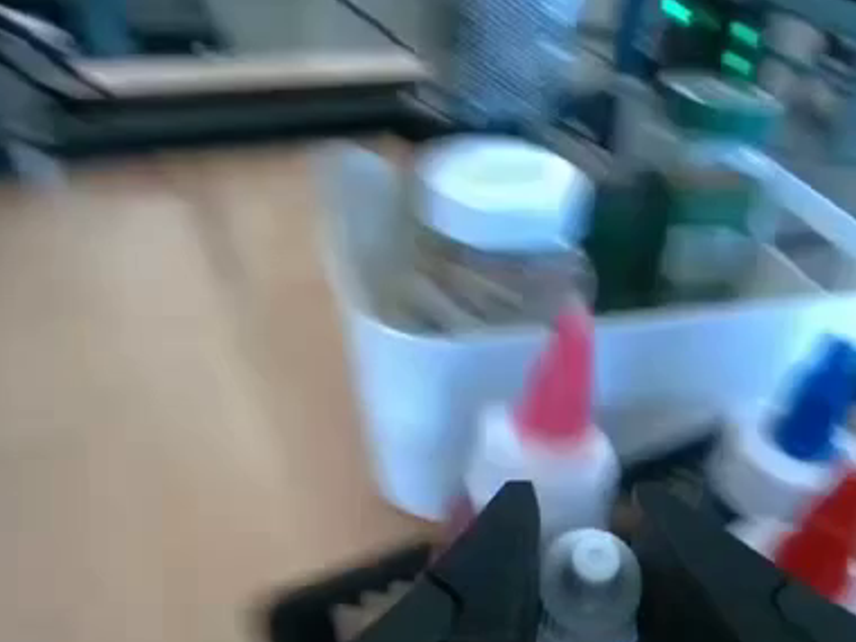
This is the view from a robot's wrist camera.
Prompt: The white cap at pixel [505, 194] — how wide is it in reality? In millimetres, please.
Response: 31 millimetres

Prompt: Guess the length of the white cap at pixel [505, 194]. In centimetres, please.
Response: 4.8 centimetres

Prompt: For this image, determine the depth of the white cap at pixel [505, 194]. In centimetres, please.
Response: 19.6 centimetres

